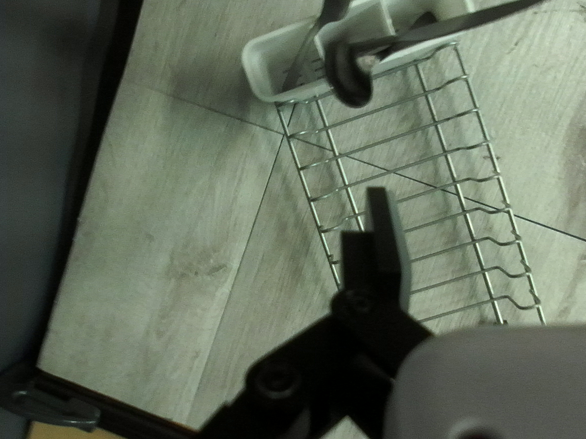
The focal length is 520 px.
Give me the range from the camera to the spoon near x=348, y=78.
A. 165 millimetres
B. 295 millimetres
B. 295 millimetres

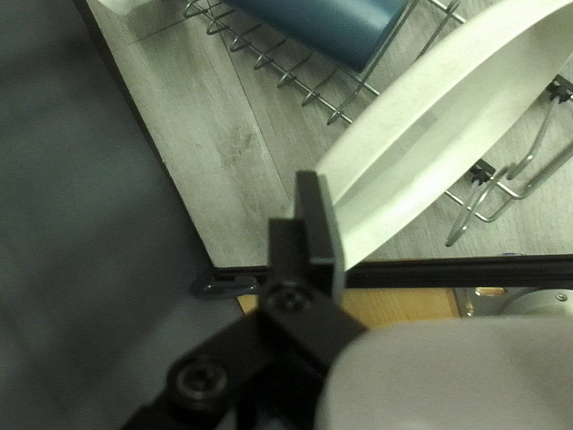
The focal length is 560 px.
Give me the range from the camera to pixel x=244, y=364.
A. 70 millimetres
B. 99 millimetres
B. 99 millimetres

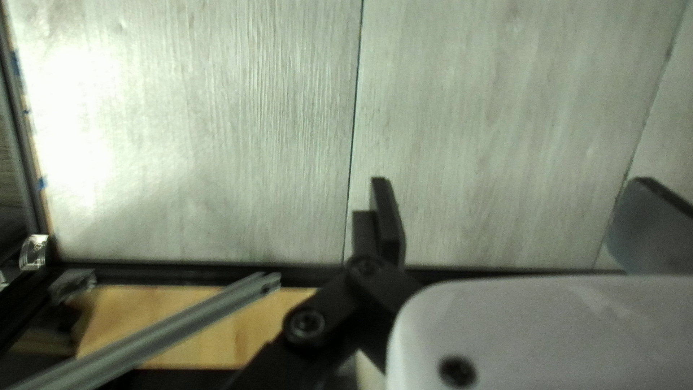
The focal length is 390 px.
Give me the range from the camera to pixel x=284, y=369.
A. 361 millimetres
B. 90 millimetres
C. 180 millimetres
B. 90 millimetres

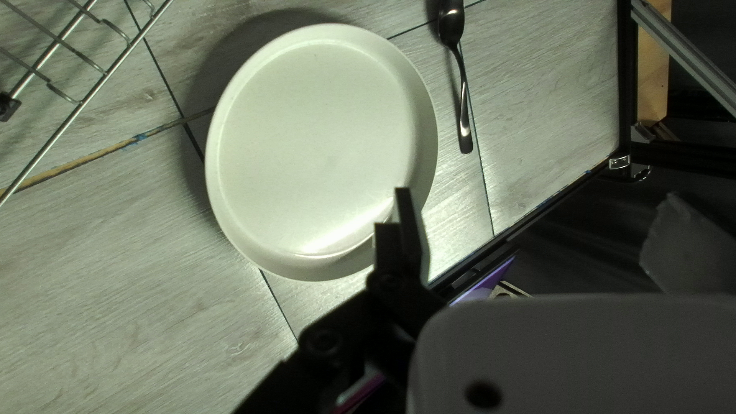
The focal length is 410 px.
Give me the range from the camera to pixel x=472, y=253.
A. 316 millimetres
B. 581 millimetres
B. 581 millimetres

